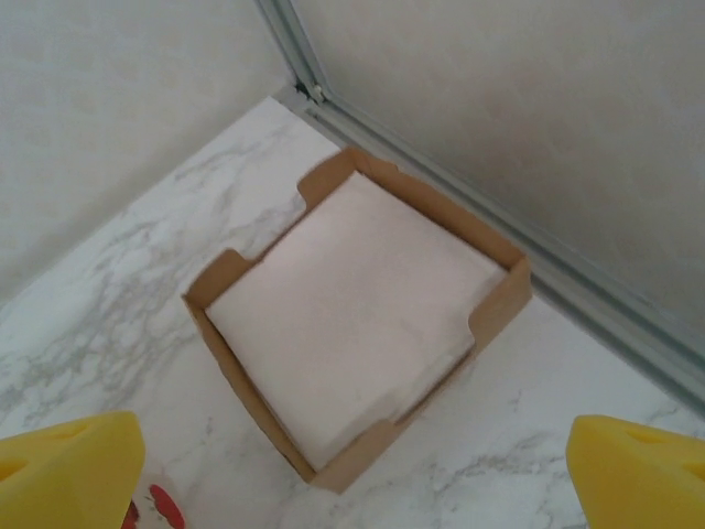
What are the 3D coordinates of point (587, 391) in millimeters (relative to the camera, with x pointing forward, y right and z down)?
(286, 157, 82)

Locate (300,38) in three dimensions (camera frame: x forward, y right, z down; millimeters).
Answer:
(559, -68, -298)

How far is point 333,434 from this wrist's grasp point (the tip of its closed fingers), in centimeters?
22.8

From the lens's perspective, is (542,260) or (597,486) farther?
(542,260)

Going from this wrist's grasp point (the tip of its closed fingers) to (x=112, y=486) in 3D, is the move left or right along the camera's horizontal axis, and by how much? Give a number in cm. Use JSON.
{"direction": "left", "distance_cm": 4.8}

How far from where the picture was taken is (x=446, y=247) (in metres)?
0.35

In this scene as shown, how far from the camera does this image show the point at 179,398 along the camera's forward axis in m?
0.39

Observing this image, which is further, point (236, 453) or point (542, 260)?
point (542, 260)

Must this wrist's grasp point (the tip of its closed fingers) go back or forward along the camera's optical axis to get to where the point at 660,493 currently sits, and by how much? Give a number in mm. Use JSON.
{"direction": "back", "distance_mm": 26}

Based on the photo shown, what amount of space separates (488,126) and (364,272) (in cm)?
16.2

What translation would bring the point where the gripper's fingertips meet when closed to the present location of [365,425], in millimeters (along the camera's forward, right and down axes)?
(209, 8, 74)

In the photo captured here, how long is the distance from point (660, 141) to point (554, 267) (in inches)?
5.69

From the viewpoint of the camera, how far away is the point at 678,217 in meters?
0.26

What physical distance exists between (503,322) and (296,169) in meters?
0.30

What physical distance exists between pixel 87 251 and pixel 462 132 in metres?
0.48

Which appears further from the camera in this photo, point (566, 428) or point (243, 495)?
point (243, 495)

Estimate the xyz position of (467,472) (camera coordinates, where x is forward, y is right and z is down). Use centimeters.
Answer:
(28.6, 7.6, 13.5)

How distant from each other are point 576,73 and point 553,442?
230mm

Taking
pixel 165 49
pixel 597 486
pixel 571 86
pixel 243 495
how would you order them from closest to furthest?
pixel 597 486
pixel 571 86
pixel 243 495
pixel 165 49

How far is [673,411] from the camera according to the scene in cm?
26.6

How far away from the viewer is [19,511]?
2.46 inches

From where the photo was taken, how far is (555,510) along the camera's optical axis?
260mm

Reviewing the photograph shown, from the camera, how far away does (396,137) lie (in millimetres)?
523

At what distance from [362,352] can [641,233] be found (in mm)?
215

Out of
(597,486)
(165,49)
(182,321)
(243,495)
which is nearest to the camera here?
(597,486)

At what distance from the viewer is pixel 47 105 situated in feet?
1.57

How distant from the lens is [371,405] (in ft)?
1.01
